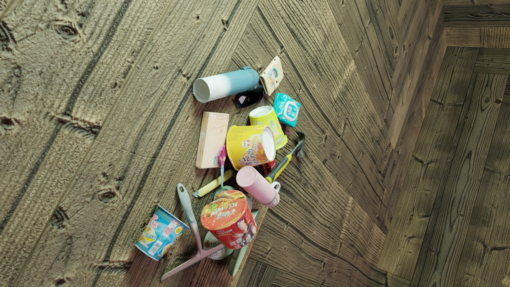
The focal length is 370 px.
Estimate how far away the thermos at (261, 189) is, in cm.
111.0
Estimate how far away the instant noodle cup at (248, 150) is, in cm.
108.3
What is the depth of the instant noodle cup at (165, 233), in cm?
90.5
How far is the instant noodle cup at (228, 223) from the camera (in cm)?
99.6
